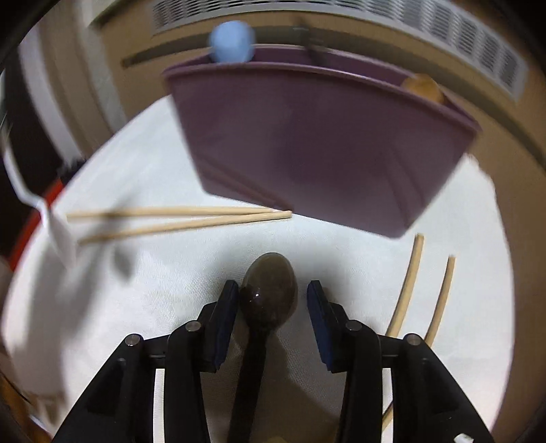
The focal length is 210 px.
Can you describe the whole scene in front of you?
A dark utensil with a rounded head and a black handle lies between two black gripper fingers over a white surface. Pairs of thin wooden sticks lie to the left and right, and a dark purple container with some utensils in it stands behind. The background is blurry, with a tan edge and a grey slatted vent near the top.
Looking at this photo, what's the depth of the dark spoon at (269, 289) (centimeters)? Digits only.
11.2
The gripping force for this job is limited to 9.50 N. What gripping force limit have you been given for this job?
9.50 N
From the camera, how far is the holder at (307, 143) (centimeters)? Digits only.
10.7
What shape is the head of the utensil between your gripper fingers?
Oval
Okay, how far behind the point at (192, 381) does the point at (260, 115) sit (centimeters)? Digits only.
4.9
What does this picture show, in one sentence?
It shows a black gripper around a dark spoon-like utensil on a white surface, with thin wooden sticks and a purple container nearby.
